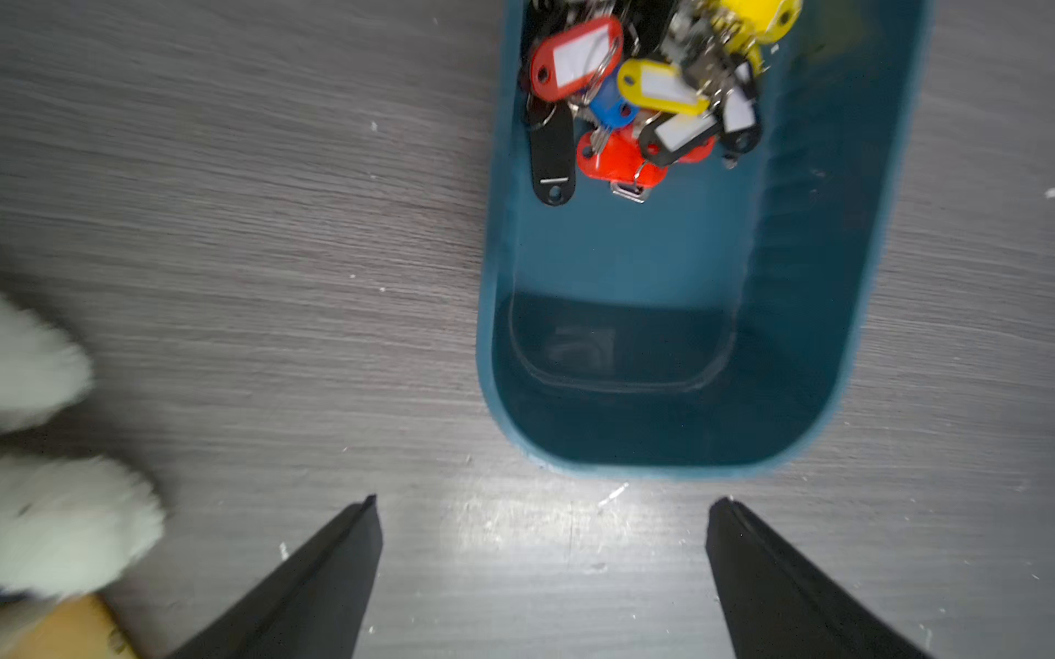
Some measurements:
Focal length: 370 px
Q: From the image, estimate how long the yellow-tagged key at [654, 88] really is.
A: 4.2 centimeters or so.
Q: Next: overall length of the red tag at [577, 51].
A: It comes to about 4.7 centimeters.
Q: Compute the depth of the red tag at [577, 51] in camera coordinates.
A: Close to 16.1 centimeters.
